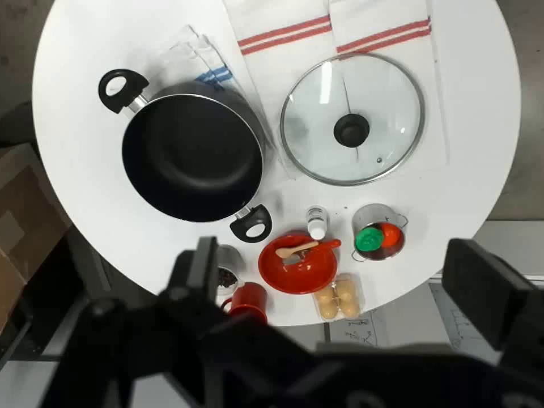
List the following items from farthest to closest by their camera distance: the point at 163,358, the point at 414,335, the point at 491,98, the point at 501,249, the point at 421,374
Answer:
the point at 501,249 → the point at 414,335 → the point at 491,98 → the point at 163,358 → the point at 421,374

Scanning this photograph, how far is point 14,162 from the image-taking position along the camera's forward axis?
1.180 m

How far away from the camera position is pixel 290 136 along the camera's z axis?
769 mm

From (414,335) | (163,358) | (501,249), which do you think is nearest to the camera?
(163,358)

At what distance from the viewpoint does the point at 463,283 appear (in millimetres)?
151

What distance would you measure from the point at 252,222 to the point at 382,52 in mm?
366

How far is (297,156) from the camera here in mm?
791

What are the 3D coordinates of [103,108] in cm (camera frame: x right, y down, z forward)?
(-31.1, -17.7, 75.6)

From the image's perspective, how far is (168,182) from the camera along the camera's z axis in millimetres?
810

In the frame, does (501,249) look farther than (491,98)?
Yes

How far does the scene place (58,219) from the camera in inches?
53.18

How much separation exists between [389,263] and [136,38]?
0.675 m

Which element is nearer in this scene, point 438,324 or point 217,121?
point 217,121

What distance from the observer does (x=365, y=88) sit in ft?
2.339

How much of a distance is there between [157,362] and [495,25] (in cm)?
73.1

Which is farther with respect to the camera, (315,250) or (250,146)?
(315,250)

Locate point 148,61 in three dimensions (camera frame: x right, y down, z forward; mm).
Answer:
(-211, -244, 702)

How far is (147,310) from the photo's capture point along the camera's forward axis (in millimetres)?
114

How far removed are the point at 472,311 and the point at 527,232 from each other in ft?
5.677

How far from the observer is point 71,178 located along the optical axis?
0.843m

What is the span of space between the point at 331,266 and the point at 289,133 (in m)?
0.297

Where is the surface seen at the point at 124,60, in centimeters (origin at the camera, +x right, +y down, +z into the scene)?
(-25.5, -24.7, 70.6)

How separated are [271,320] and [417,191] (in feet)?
1.572
